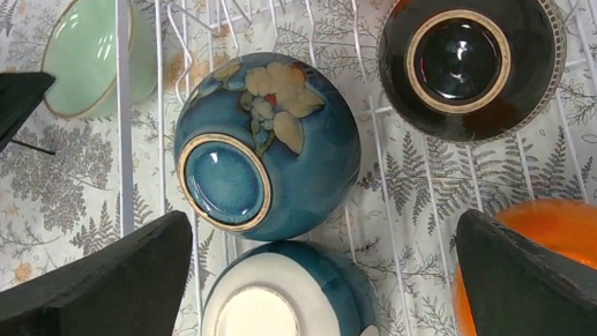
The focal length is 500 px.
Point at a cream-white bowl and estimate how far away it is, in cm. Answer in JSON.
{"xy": [282, 327], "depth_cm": 28.1}
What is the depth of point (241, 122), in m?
0.27
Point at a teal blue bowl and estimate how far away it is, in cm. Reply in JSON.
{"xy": [270, 159], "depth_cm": 27.0}
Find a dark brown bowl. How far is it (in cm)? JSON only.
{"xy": [470, 50], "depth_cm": 25.5}
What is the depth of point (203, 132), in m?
0.28
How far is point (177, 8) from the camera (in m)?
0.45
